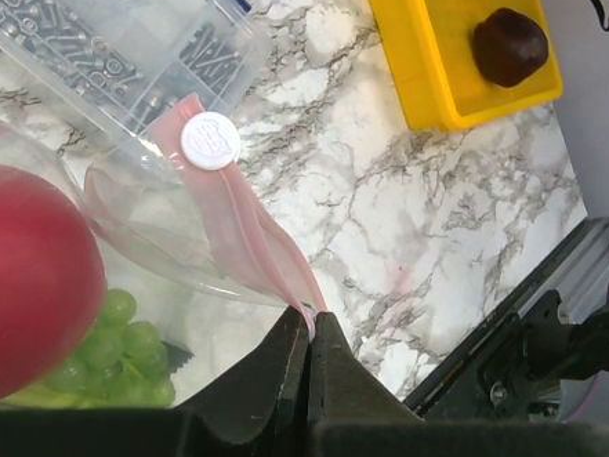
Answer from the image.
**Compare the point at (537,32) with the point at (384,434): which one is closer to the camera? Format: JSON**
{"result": "point at (384,434)"}

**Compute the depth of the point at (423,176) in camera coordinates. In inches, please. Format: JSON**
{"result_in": 21.6}

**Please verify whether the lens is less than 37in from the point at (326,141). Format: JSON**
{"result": true}

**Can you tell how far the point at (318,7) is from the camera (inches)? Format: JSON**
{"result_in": 19.4}

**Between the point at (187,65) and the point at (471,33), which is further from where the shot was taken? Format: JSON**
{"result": "point at (471,33)"}

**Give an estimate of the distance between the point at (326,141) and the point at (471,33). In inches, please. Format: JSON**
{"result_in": 11.4}

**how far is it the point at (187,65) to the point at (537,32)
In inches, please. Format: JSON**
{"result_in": 16.4}

